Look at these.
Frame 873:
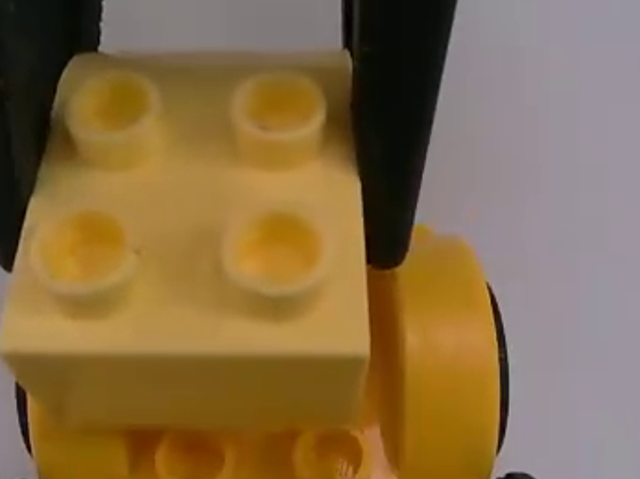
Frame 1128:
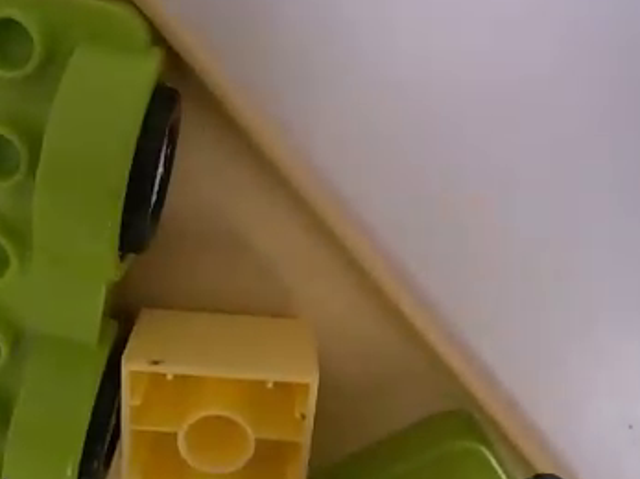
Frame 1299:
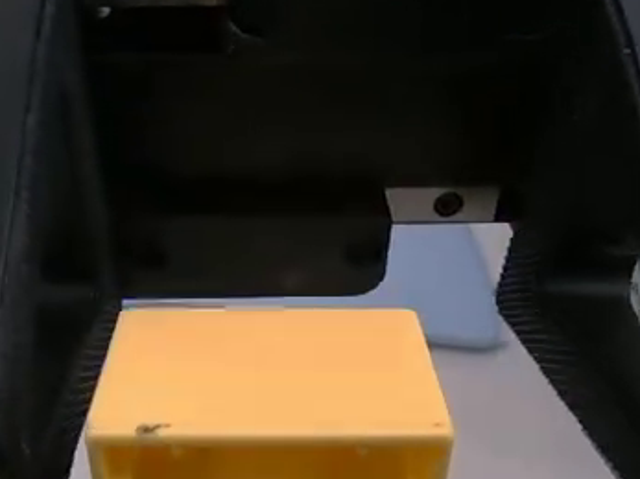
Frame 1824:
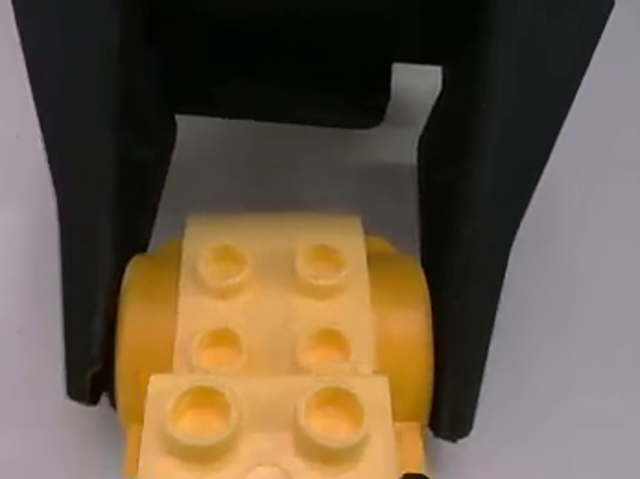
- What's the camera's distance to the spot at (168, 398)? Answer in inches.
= 3.7
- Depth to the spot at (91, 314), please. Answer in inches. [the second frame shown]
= 4.4
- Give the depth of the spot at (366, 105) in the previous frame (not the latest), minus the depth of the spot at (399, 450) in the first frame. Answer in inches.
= 1.4
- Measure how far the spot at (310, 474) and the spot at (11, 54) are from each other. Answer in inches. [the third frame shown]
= 2.3
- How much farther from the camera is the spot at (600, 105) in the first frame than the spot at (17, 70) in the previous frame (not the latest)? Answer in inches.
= 2.9
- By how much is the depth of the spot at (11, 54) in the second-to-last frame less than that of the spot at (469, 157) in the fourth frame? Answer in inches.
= 1.5
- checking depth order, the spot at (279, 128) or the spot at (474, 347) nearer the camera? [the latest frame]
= spot at (474, 347)
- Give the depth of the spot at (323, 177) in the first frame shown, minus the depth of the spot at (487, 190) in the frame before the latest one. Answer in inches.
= -2.5
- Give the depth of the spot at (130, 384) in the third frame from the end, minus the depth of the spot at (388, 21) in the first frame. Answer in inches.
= 2.0
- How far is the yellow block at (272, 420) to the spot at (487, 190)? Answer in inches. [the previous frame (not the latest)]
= 3.3
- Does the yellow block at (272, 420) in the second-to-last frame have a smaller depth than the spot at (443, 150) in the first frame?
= yes
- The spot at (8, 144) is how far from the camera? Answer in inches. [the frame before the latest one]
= 3.0
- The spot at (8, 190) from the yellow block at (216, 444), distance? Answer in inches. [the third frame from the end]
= 2.2
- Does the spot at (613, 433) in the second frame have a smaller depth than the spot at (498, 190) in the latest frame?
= no
